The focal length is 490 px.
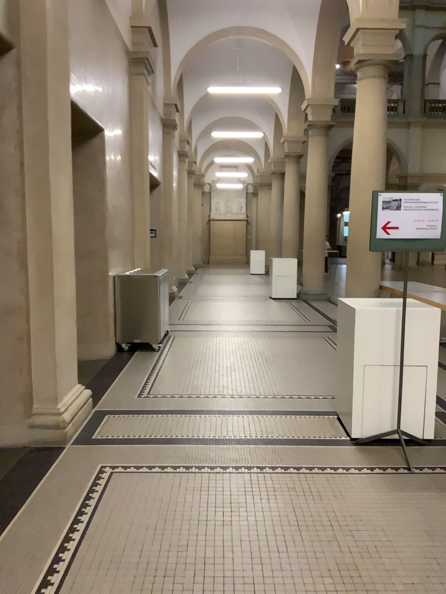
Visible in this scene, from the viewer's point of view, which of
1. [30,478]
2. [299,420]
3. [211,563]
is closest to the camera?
[211,563]

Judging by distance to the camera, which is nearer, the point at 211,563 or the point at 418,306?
the point at 211,563

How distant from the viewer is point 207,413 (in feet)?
13.7

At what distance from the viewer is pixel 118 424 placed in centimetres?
391

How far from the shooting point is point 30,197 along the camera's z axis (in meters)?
3.40

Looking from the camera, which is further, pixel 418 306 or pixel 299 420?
pixel 299 420

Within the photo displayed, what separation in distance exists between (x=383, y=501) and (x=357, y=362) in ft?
3.40

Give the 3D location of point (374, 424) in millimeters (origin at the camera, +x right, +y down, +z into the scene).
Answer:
(1104, 953, 3637)

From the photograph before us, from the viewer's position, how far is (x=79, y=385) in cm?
422

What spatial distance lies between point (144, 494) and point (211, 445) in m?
0.77

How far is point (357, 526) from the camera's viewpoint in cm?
256

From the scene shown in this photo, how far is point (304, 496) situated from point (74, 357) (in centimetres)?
214

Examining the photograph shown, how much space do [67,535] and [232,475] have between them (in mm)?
1055

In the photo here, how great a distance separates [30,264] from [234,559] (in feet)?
7.57

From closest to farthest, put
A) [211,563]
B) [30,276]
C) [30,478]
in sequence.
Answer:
[211,563]
[30,478]
[30,276]

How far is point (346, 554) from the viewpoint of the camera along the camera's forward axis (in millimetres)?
2344

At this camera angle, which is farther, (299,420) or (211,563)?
(299,420)

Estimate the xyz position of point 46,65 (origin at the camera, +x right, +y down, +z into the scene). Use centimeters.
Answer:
(-121, -157, 338)

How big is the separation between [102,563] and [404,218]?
269 centimetres

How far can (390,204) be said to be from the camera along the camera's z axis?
10.8 feet

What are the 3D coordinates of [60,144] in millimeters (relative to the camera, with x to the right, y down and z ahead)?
(-1148, -1064, 3471)

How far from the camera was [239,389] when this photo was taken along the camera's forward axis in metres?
4.80

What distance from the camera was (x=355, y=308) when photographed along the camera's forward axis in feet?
11.9
